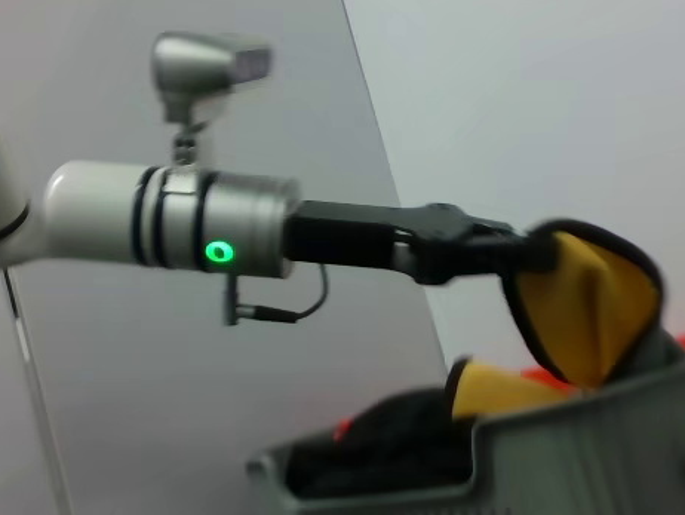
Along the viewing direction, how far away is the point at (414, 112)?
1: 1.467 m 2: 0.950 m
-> 2
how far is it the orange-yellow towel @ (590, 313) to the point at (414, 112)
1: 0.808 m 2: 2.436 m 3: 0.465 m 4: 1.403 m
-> 3
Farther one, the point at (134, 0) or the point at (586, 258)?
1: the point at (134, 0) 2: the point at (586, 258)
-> 1
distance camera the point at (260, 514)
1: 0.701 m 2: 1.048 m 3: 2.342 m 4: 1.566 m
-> 1
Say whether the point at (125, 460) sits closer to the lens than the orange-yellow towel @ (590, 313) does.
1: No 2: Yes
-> 1
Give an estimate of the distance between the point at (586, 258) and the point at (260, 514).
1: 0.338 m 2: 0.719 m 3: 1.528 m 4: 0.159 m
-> 1
